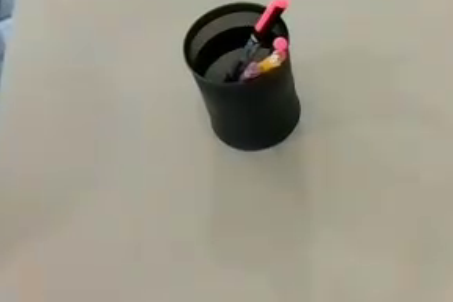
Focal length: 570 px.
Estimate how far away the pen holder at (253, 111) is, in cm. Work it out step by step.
Actual span ≈ 12.3 cm
Edges: (219, 9), (273, 144)
Span in the image = √((273 − 219)² + (144 − 9)²) = 145 px
Depth = focal length × actual span ÷ span in the image = 570 × 12.3 ÷ 145 = 48.4 cm
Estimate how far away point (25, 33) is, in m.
0.62
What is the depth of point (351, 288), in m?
0.43
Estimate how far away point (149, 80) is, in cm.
55.5
